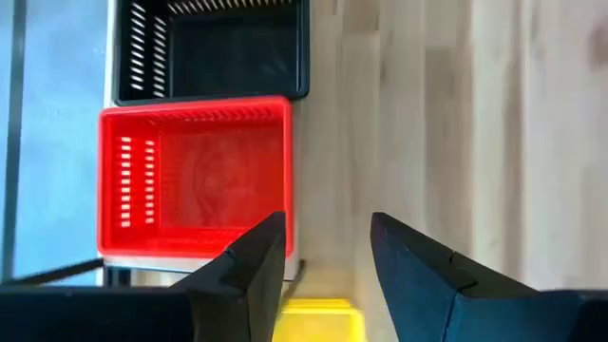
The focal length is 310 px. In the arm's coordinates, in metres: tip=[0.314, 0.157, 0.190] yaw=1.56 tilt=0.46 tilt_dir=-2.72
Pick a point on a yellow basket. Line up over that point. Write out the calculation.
Yellow basket: at (317, 319)
Going straight down, the gripper lands at: (358, 205)
Error right in the image ≈ -0.043 m
Error up in the image ≈ -0.116 m
Image right, in the arm's axes = (cos(yaw), sin(yaw)) = (cos(1.56), sin(1.56)) = (0.011, 1.000)
Image up, in the arm's axes = (-sin(yaw), cos(yaw)) = (-1.000, 0.011)
Move = error right × image right + error up × image up = -0.043 × (0.011, 1.000) + (-0.116) × (-1.000, 0.011) = (0.116, -0.044) m
Target = tip + move = (0.314, 0.157) + (0.116, -0.044) = (0.430, 0.113) m
Length of the move = √(0.116² + (-0.044)²) = 0.124 m
Lined up to begin with (within 0.02 m)? 0.124 ≥ 0.02, so no
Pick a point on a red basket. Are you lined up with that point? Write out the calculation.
Red basket: at (197, 180)
Going straight down, the gripper lands at: (358, 205)
Error right in the image ≈ -0.158 m
Error up in the image ≈ 0.026 m
Image right, in the arm's axes = (cos(yaw), sin(yaw)) = (cos(1.56), sin(1.56)) = (0.011, 1.000)
Image up, in the arm's axes = (-sin(yaw), cos(yaw)) = (-1.000, 0.011)
Move = error right × image right + error up × image up = -0.158 × (0.011, 1.000) + 0.026 × (-1.000, 0.011) = (-0.028, -0.158) m
Target = tip + move = (0.314, 0.157) + (-0.028, -0.158) = (0.286, -0.001) m
Length of the move = √((-0.028)² + (-0.158)²) = 0.160 m
Lined up (within 0.02 m)? 0.160 ≥ 0.02, so no
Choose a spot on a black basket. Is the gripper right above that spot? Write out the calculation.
Black basket: at (205, 48)
Going straight down, the gripper lands at: (358, 205)
Error right in the image ≈ -0.160 m
Error up in the image ≈ 0.168 m
Image right, in the arm's axes = (cos(yaw), sin(yaw)) = (cos(1.56), sin(1.56)) = (0.011, 1.000)
Image up, in the arm's axes = (-sin(yaw), cos(yaw)) = (-1.000, 0.011)
Move = error right × image right + error up × image up = -0.160 × (0.011, 1.000) + 0.168 × (-1.000, 0.011) = (-0.170, -0.158) m
Target = tip + move = (0.314, 0.157) + (-0.170, -0.158) = (0.144, -0.001) m
Length of the move = √((-0.170)² + (-0.158)²) = 0.232 m
Lined up (within 0.02 m)? 0.232 ≥ 0.02, so no
